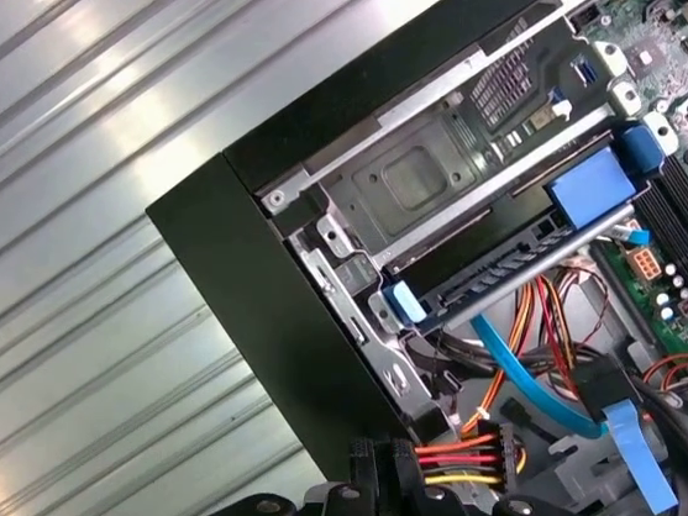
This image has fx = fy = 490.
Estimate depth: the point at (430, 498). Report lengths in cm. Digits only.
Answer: 10.1
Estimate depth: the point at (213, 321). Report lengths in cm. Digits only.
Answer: 35.4
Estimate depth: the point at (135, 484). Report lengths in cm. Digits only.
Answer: 35.8
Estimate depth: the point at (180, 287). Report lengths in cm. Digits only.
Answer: 35.5
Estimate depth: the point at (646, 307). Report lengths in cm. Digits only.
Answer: 31.8
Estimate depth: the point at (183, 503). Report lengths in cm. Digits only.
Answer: 35.6
